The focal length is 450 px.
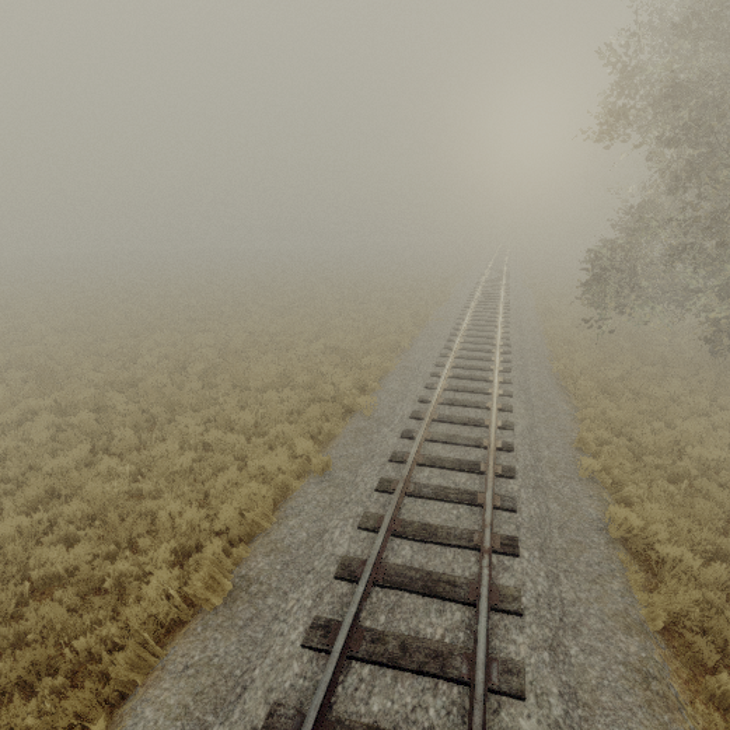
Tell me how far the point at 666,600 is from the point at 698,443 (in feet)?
21.6

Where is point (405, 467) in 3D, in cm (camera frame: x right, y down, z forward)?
(79, 195, 842)

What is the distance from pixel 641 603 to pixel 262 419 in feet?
30.1

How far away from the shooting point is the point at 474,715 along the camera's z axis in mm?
4126

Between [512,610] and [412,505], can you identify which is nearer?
[512,610]

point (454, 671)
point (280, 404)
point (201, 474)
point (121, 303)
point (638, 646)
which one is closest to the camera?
point (454, 671)

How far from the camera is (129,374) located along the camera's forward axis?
588 inches

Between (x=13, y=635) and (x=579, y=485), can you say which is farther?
(x=579, y=485)

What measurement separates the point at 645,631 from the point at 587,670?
3.84ft

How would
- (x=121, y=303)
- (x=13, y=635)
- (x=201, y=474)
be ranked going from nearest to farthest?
(x=13, y=635) → (x=201, y=474) → (x=121, y=303)

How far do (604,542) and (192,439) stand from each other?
8850 millimetres

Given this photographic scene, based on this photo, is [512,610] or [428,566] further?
[428,566]

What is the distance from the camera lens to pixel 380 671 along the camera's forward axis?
481 centimetres

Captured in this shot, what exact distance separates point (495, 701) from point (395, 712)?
1041 millimetres

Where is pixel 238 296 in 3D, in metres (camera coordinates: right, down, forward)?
(-8.30, -4.52, 30.36)

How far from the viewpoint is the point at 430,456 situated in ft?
30.1

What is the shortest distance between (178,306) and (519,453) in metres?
23.0

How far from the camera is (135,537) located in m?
7.68

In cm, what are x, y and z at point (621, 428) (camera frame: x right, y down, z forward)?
(687, 169, 1163)

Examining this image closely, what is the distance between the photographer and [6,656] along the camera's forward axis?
18.4ft

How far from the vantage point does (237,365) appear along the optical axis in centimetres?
1510

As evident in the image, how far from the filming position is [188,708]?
183 inches
